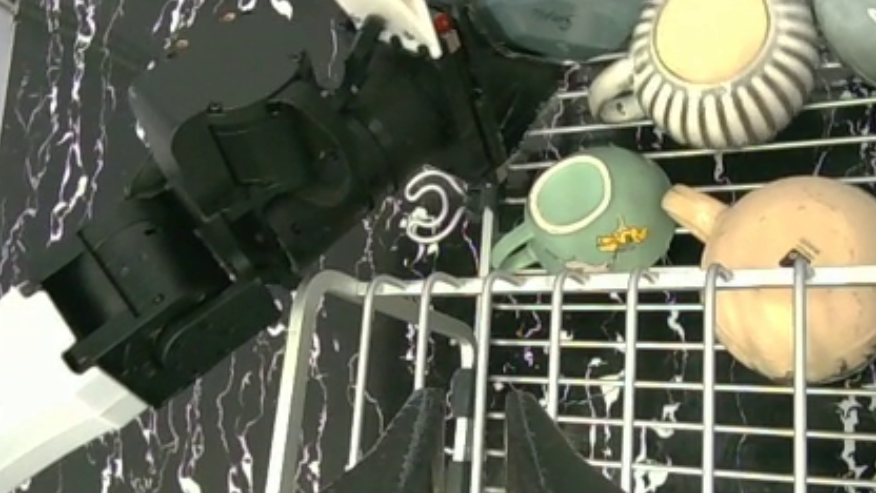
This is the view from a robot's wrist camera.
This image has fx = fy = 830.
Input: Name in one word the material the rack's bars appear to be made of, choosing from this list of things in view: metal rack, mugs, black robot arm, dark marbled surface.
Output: Metal
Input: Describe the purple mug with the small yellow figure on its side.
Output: The mug with the small yellow figure is green, not purple.
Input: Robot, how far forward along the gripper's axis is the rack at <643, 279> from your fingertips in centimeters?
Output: 13.9 cm
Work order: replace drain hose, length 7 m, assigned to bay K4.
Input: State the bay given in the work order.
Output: Bay K4
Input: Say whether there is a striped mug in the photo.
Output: Yes, there is a mug with striped ridges near the top right.
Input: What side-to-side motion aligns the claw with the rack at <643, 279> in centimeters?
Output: 6.7 cm to the right
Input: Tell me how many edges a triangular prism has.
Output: Nine edges
